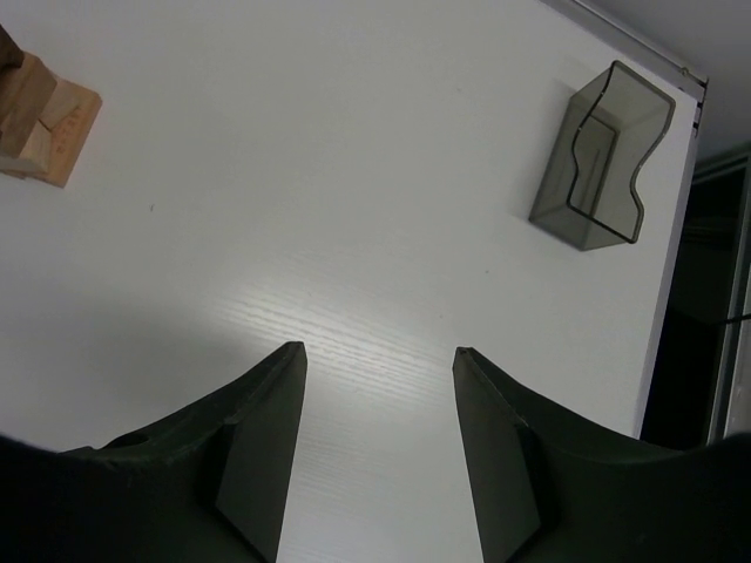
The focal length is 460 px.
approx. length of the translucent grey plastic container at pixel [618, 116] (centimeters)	17.6
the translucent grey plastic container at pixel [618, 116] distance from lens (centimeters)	48.7
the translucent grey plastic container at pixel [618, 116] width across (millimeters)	88
